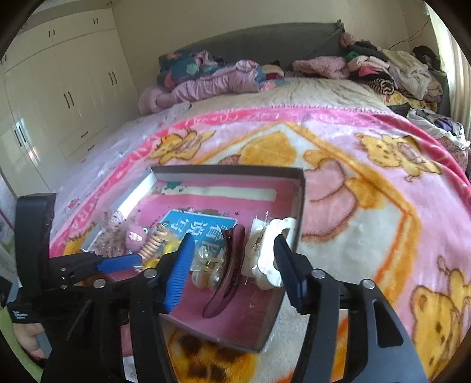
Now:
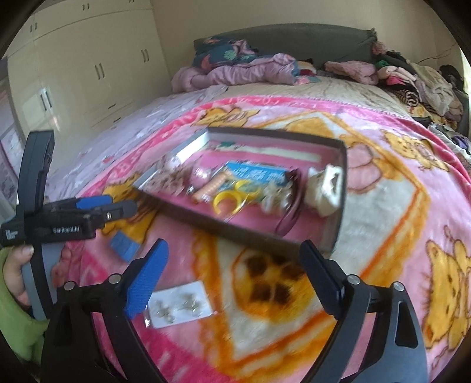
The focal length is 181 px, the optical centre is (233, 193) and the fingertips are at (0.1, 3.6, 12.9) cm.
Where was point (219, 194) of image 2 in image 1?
[150, 262]
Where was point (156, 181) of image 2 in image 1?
[100, 244]
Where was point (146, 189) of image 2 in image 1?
[91, 253]
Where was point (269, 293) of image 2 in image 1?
[205, 372]
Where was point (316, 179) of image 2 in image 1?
[255, 244]
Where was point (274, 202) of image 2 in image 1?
[204, 276]
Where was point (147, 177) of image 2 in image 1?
[93, 237]
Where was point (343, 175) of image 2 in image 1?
[294, 229]
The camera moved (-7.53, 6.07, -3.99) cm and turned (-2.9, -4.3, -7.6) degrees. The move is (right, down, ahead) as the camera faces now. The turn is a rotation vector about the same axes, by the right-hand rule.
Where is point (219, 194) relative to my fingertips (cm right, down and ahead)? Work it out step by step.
In image 1: (150, 262)
Lens distortion: too large to triangulate
Estimated depth ≈ 24.3 cm
Right of the camera ≈ -2.0 cm
Down from the camera ≈ 0.0 cm
Offset = (right, down, depth) - fingertips = (-2.0, 0.0, 24.3) - (0.1, 3.6, 12.9) = (-2.1, -3.6, 11.4) cm
Between the fingers? no
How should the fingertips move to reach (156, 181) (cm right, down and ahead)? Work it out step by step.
In image 1: (100, 244)
Lens distortion: too large to triangulate
Estimated depth ≈ 28.3 cm
Right of the camera ≈ -12.9 cm
Down from the camera ≈ -2.0 cm
Offset = (right, down, depth) - fingertips = (-12.9, -2.0, 28.3) - (0.1, 3.6, 12.9) = (-13.0, -5.6, 15.4) cm
Between the fingers? no
